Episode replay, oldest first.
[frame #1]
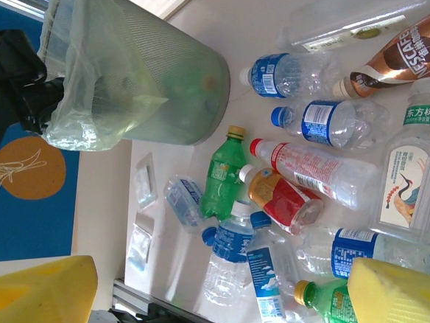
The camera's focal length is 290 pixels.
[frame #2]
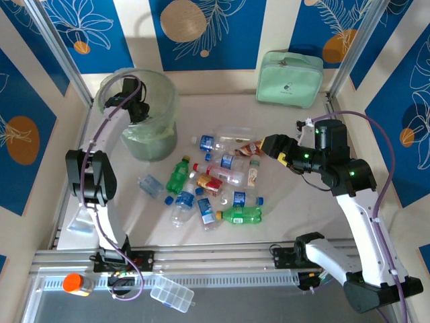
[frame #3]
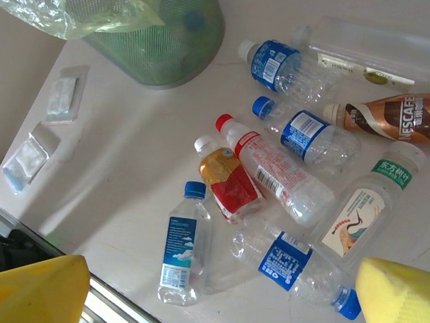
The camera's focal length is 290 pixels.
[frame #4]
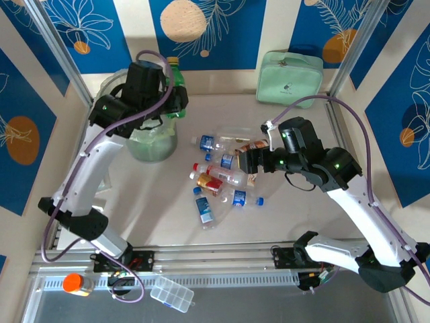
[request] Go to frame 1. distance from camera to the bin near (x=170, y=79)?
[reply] 18.3 inches.
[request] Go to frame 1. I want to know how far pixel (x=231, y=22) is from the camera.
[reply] 23.1 inches.
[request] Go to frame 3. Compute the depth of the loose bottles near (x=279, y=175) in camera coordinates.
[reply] 13.8 inches.
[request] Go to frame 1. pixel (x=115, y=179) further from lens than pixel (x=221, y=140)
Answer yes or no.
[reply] Yes.
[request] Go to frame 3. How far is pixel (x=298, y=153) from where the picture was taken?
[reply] 14.5 inches.
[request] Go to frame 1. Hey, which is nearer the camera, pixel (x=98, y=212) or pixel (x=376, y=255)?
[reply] Pixel (x=376, y=255).
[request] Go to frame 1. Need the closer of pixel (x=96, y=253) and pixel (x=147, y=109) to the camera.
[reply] Pixel (x=147, y=109).
